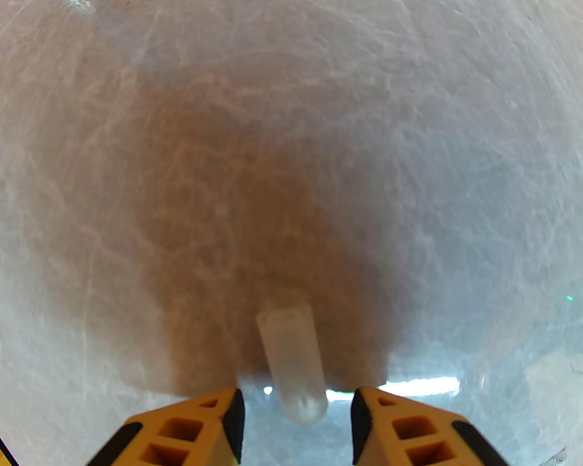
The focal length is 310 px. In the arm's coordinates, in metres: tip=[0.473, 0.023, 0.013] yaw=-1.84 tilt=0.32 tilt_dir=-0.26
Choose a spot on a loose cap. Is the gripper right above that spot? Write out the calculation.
Loose cap: pixel (294, 358)
Spot straight below the gripper: (274, 385)
Gap right in the picture ≈ 0.006 m
Gap up in the picture ≈ 0.012 m
Picture right, in the arm's axes = (cos(yaw), sin(yaw)) = (cos(-1.84), sin(-1.84)) = (-0.266, -0.964)
Picture up, in the arm's axes = (-sin(yaw), cos(yaw)) = (0.964, -0.266)
Move = gap right · picture right + gap up · picture up = 0.006 · (-0.266, -0.964) + 0.012 · (0.964, -0.266) = (0.010, -0.009) m
New position = tip + move = (0.473, 0.023) + (0.010, -0.009) = (0.483, 0.014) m
Distance to move = √(0.010² + (-0.009)²) = 0.013 m
Lined up (within 0.02 m)? 0.013 < 0.02, so yes
